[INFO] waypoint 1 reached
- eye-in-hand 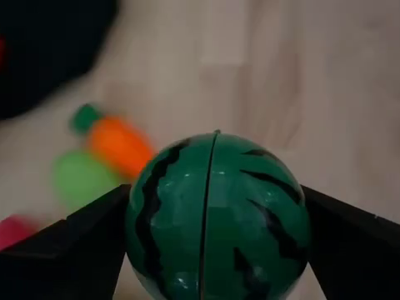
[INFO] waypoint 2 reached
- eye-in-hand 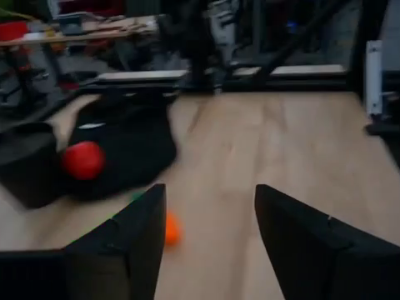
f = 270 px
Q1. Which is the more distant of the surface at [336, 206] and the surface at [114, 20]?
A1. The surface at [114, 20]

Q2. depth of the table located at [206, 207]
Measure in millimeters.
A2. 378 millimetres

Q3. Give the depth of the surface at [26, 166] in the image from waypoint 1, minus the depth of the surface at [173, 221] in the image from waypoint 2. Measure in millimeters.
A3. -67 millimetres

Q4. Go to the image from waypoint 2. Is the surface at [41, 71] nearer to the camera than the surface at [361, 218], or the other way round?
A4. The surface at [361, 218]

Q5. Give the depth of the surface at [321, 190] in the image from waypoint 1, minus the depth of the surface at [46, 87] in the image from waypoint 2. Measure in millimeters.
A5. -3357 millimetres

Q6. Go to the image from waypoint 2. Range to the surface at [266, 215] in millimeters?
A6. 94 millimetres

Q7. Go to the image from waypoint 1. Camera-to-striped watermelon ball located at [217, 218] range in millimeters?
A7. 71 millimetres

